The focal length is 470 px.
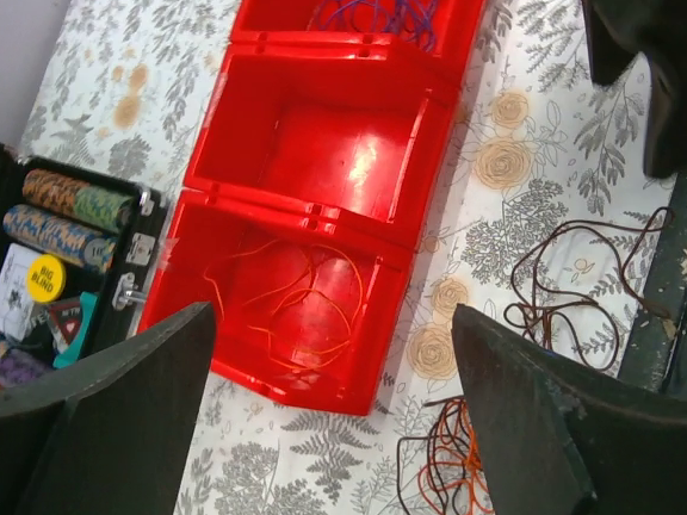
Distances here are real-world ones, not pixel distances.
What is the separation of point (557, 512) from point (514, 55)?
1.141 ft

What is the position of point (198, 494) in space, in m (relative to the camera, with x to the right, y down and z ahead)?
(-0.125, 0.204, 0.398)

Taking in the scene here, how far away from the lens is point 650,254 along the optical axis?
296mm

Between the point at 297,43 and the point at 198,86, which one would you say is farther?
the point at 198,86

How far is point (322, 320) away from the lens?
0.376m

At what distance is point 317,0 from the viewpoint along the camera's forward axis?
0.429 metres

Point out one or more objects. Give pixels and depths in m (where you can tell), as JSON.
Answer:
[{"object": "loose orange strand", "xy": [310, 290]}, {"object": "red tray", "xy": [323, 227], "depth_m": 0.305}, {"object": "purple strand", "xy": [403, 4]}]

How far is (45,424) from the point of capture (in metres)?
0.065

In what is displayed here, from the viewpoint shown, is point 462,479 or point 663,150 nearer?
point 663,150

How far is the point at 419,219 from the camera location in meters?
0.328

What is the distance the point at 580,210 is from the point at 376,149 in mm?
159

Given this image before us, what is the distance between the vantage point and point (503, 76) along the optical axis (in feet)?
1.160

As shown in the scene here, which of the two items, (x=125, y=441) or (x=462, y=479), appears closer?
(x=125, y=441)

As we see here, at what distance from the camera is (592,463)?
0.071m

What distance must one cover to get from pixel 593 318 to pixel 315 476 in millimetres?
231

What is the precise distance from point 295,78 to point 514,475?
34.1 centimetres

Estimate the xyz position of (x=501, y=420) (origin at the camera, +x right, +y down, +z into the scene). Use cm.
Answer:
(3.7, 3.8, 10.9)

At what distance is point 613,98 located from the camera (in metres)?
0.320
